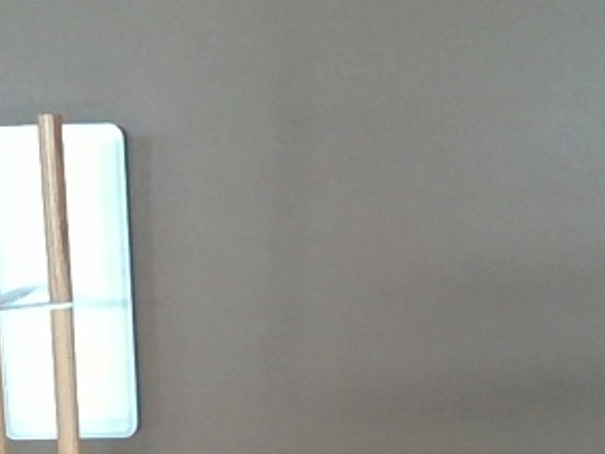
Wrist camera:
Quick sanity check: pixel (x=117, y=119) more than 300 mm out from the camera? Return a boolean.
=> true
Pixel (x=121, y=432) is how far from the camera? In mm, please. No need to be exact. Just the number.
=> 607
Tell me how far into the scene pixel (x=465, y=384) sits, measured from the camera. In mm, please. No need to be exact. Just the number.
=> 629
